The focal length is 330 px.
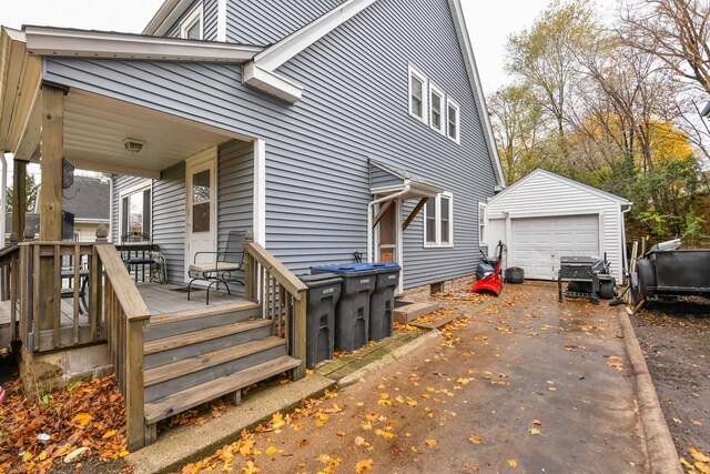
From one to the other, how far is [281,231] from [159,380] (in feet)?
8.85

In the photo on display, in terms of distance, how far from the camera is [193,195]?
6.08 m

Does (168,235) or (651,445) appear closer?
(651,445)

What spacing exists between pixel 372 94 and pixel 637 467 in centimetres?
680

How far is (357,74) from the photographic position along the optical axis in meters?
6.68

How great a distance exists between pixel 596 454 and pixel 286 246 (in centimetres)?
416

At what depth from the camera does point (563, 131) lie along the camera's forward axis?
1875cm

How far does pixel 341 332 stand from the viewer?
14.5ft

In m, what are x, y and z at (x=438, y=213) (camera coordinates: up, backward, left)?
(0.65, -9.24, -2.33)

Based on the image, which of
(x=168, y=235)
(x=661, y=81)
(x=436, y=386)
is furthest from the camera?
(x=661, y=81)

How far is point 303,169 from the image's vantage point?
543cm

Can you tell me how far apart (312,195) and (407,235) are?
10.1 feet

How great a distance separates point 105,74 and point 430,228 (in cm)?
737

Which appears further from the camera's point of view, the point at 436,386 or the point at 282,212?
the point at 282,212

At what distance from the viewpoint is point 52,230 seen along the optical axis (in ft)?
9.92

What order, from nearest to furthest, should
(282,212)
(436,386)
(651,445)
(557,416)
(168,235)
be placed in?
(651,445)
(557,416)
(436,386)
(282,212)
(168,235)

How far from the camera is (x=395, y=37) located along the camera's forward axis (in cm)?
787

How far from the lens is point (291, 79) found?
5.30 meters

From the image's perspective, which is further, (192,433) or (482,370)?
(482,370)

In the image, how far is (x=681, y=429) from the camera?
2895mm

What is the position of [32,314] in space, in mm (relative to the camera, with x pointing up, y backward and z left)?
(-697, -2986, 2891)

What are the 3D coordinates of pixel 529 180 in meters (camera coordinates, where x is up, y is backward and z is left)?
(2.04, -12.00, -6.30)

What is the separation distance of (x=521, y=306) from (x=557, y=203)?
5.48 meters
